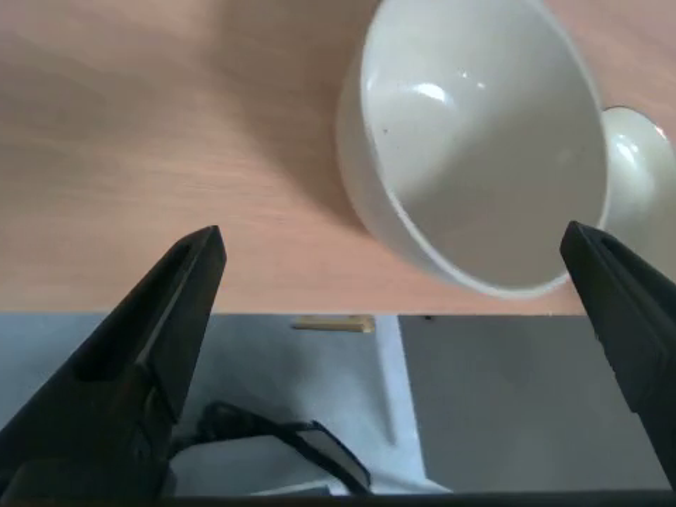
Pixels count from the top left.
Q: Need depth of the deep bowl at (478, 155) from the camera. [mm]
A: The depth is 250 mm.
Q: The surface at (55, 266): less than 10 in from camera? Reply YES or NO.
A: YES
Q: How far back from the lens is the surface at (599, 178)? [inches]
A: 8.8 in.
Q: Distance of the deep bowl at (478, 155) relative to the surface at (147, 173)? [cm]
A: My estimate is 16.8 cm.
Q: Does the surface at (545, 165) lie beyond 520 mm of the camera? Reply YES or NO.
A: NO
